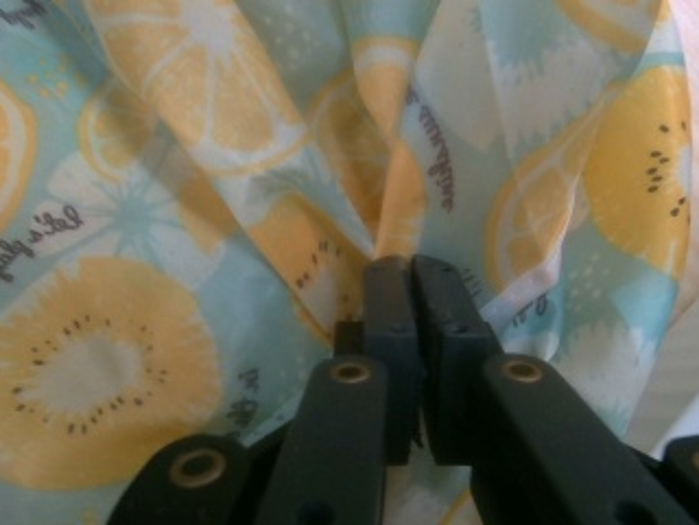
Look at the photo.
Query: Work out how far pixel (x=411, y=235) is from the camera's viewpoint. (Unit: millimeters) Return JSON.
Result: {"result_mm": 106}
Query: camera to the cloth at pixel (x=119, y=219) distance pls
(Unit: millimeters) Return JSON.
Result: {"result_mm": 99}
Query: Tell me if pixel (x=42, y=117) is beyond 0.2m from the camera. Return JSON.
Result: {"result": false}
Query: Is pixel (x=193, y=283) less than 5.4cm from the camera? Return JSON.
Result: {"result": false}
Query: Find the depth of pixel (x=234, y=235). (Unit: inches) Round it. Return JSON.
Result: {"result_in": 4}
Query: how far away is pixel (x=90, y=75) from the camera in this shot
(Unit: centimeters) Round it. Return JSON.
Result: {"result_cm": 10}
